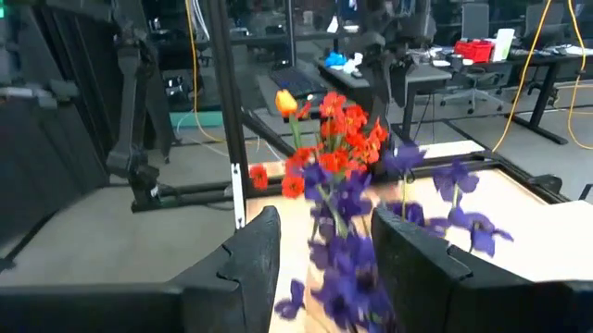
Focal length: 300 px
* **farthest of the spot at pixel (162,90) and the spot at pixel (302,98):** The spot at pixel (162,90)
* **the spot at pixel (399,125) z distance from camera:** 2.92 metres
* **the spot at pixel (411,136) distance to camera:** 2.92 metres
